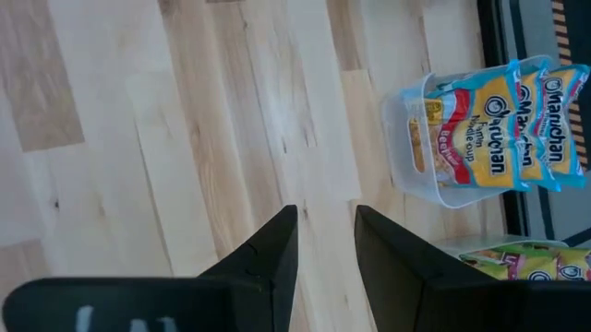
the packet seen at <565, 81> horizontal side vs hand: Right
up-down alignment to the packet seen at <565, 81>, tool frame: 0.029 metres up
the packet seen at <565, 81> offset from the jaw tips along pointing direction: 0.246 metres
